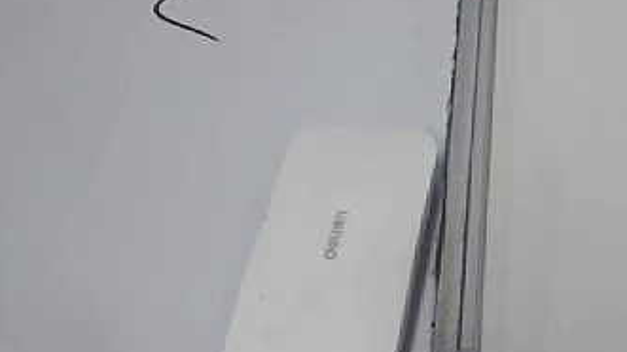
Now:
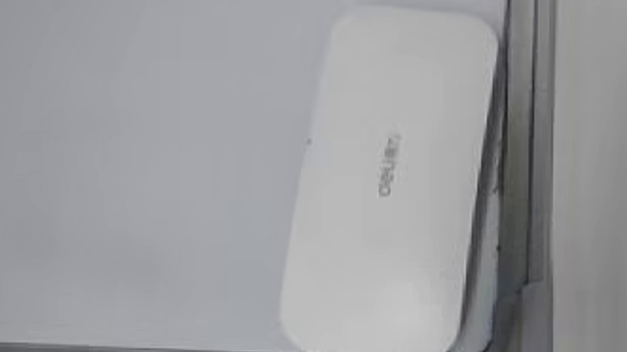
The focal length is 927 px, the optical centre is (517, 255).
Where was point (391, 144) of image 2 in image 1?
[339, 218]
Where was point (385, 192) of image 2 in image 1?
[331, 256]
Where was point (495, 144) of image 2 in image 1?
[433, 235]
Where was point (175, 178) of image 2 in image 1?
[134, 268]
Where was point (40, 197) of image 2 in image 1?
[3, 283]
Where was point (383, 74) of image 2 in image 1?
[335, 168]
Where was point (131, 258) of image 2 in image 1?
[82, 335]
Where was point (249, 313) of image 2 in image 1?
out of view
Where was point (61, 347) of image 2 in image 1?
out of view
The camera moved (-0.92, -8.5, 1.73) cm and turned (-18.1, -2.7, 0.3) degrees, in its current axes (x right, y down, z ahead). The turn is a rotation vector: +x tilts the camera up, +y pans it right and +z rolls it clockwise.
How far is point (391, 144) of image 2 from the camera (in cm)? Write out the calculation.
Same point in image 1: (339, 218)
Lens distortion: small
Without the rotation = (339, 218) rotated by (18.1, 2.7, -0.3) degrees = (373, -87)
Shift in y = -87 − 144 = -231 px
Pixels from centre = -87 − 255 = -342 px
Depth = (focal length × move down − pixels from centre × move ahead) / shift = (927 × (-8.5) − (-342) × 1.73) / (-231) = (-7879.5 − (-591.66)) / (-231) = -7287.84 / (-231) = 31.5 cm
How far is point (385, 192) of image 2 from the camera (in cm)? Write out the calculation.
Same point in image 1: (331, 256)
Lens distortion: small
Without the rotation = (331, 256) rotated by (18.1, 2.7, -0.3) degrees = (367, -45)
Shift in y = -45 − 192 = -237 px
Pixels from centre = -45 − 255 = -300 px
Depth = (focal length × move down − pixels from centre × move ahead) / shift = (927 × (-8.5) − (-300) × 1.73) / (-237) = (-7879.5 − (-519)) / (-237) = -7360.5 / (-237) = 31.1 cm
